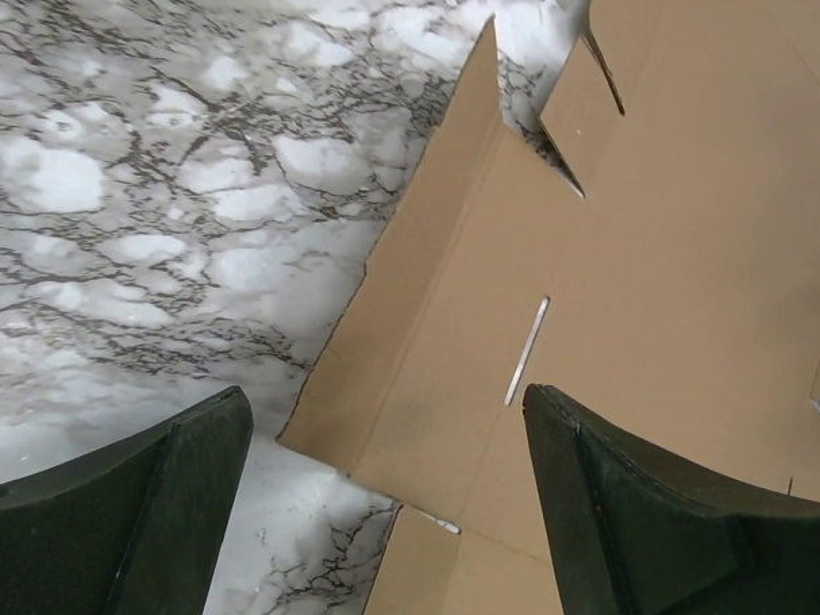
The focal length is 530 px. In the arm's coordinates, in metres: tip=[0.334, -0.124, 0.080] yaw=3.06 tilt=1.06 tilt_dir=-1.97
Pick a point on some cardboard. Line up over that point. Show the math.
Cardboard: pixel (682, 284)
Spot straight below the gripper: (345, 395)
Error right in the picture ≈ 0.233 m
Error up in the picture ≈ 0.063 m
Picture right, in the arm's axes = (cos(yaw), sin(yaw)) = (cos(3.06), sin(3.06)) = (-0.997, 0.082)
Picture up, in the arm's axes = (-sin(yaw), cos(yaw)) = (-0.082, -0.997)
Move = error right × picture right + error up × picture up = 0.233 × (-0.997, 0.082) + 0.063 × (-0.082, -0.997) = (-0.237, -0.044) m
Goal = tip + move = (0.334, -0.124) + (-0.237, -0.044) = (0.097, -0.168) m
Distance to move = √((-0.237)² + (-0.044)²) = 0.241 m
Lined up before the move (within 0.02 m)? 0.241 ≥ 0.02, so no
